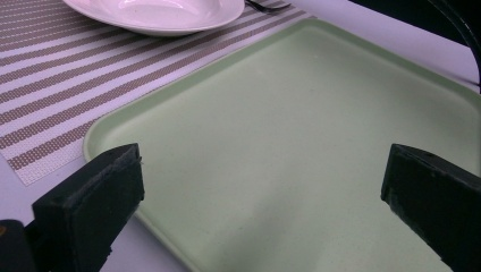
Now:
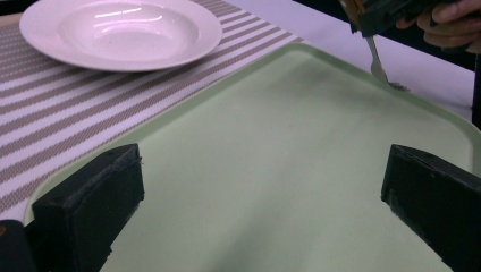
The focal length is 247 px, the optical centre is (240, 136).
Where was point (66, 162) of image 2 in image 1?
[109, 111]
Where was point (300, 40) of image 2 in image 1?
[314, 17]
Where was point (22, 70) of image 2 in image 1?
[58, 32]
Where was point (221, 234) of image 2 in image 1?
[253, 174]
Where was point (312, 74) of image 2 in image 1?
[328, 47]
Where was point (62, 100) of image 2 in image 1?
[99, 59]
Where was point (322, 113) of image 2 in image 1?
[339, 82]
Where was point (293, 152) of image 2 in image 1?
[313, 112]
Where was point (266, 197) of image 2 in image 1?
[291, 148]
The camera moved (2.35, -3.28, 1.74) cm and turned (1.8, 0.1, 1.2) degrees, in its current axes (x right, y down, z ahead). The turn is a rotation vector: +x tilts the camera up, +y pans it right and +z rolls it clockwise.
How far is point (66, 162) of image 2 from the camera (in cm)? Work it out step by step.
Match in image 1: (109, 111)
Lens distortion: small
With the camera's turn undone = (109, 111) rotated by (-1.8, -0.1, -1.2) degrees = (108, 122)
Shift in x = 108 - 66 = 42 px
Pixels from centre = 108 - 240 = -132 px
Depth = (focal length * move right - pixels from centre * move ahead) / shift = (247 * 2.35 - (-132) * 1.74) / 42 = (580.45 - (-229.68)) / 42 = 810.13 / 42 = 19.3 cm
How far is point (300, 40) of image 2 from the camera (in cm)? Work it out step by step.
Match in image 1: (314, 17)
Lens distortion: small
With the camera's turn undone = (314, 17) rotated by (-1.8, -0.1, -1.2) degrees = (310, 25)
Shift in y = 25 - 40 = -15 px
Pixels from centre = 25 - 136 = -111 px
Depth = (focal length * move down - pixels from centre * move ahead) / shift = (247 * (-3.28) - (-111) * 1.74) / (-15) = (-810.16 - (-193.14)) / (-15) = -617.02 / (-15) = 41.1 cm
